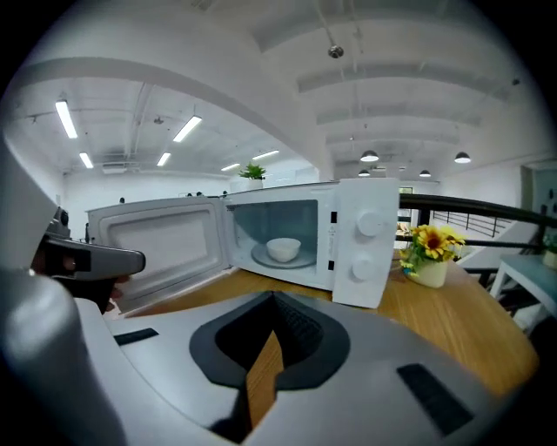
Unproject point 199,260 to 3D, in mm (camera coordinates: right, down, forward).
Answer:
(-230, 102, 347)

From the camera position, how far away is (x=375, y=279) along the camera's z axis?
0.625ft

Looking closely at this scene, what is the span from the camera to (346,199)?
0.20 meters

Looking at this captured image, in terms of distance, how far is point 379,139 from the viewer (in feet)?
10.23

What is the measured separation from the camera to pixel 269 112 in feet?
4.89

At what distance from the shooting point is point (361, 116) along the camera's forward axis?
245.6 cm

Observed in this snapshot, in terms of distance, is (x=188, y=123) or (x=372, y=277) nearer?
(x=372, y=277)

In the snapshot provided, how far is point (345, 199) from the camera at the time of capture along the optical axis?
0.20 meters

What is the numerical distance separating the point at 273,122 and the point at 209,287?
6.848ft

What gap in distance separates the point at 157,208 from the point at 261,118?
178.2 cm

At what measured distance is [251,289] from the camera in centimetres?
32.4

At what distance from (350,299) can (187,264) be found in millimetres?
408

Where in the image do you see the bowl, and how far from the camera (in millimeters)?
(283,248), 355 millimeters

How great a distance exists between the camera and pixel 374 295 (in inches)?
7.66

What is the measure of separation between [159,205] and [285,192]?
299 millimetres

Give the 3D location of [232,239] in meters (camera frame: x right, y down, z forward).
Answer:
(-0.151, 0.046, 0.423)

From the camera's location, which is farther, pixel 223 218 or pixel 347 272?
pixel 223 218

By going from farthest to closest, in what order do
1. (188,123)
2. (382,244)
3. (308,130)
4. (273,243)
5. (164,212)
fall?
1. (308,130)
2. (188,123)
3. (273,243)
4. (164,212)
5. (382,244)
